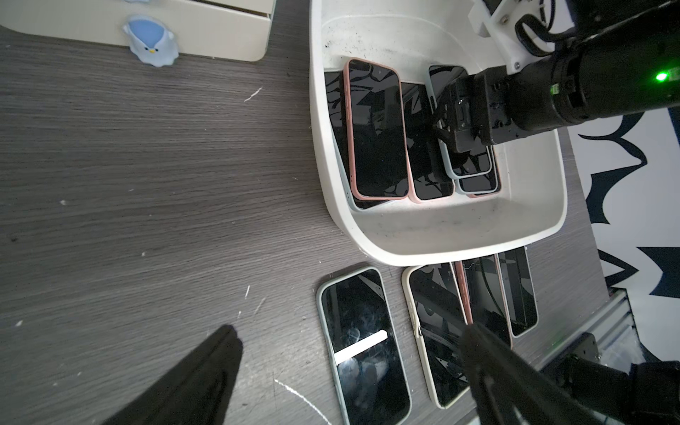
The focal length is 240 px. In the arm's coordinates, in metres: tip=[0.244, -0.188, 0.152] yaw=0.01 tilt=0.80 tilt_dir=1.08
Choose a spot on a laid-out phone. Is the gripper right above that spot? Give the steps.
Laid-out phone: pixel (367, 365)
Going straight down, the gripper lands at: (277, 295)
Gap right in the picture ≈ 0.091 m
Gap up in the picture ≈ -0.067 m
Picture right, in the arm's axes = (cos(yaw), sin(yaw)) = (cos(0.01), sin(0.01)) = (1.000, 0.010)
Picture up, in the arm's axes = (-sin(yaw), cos(yaw)) = (-0.010, 1.000)
Move = gap right * picture right + gap up * picture up = 0.091 * (1.000, 0.010) + (-0.067) * (-0.010, 1.000) = (0.092, -0.066) m
Target = tip + move = (0.244, -0.188) + (0.092, -0.066) = (0.336, -0.254) m
Distance to move = sqrt(0.092^2 + (-0.066)^2) = 0.113 m
Lined up (within 0.02 m)? 0.113 >= 0.02, so no
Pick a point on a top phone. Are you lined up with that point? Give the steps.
Top phone: pixel (376, 133)
Going straight down, the gripper lands at: (277, 295)
Gap right in the picture ≈ 0.094 m
Gap up in the picture ≈ 0.158 m
Picture right, in the arm's axes = (cos(yaw), sin(yaw)) = (cos(0.01), sin(0.01)) = (1.000, 0.010)
Picture up, in the arm's axes = (-sin(yaw), cos(yaw)) = (-0.010, 1.000)
Move = gap right * picture right + gap up * picture up = 0.094 * (1.000, 0.010) + 0.158 * (-0.010, 1.000) = (0.092, 0.159) m
Target = tip + move = (0.244, -0.188) + (0.092, 0.159) = (0.336, -0.029) m
Distance to move = sqrt(0.092^2 + 0.159^2) = 0.184 m
Lined up (within 0.02 m)? 0.184 >= 0.02, so no
